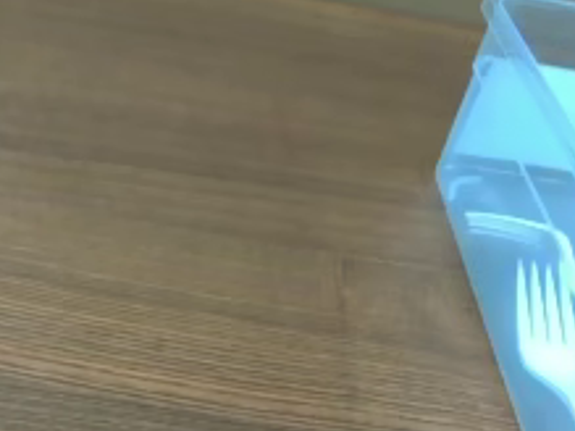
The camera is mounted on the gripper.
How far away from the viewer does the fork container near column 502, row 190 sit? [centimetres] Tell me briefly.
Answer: The camera sees the fork container near column 502, row 190 at a depth of 39 centimetres.
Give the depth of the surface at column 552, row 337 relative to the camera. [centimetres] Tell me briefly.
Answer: Looking through the camera, the surface at column 552, row 337 is about 33 centimetres away.
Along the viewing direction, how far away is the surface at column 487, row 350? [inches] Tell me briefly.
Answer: The surface at column 487, row 350 lies at roughly 15 inches from the camera.
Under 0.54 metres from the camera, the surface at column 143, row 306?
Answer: Yes.
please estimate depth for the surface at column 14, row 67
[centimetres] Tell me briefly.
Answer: The z-distance from the camera to the surface at column 14, row 67 is 45 centimetres.
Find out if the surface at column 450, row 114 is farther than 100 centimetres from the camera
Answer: No.
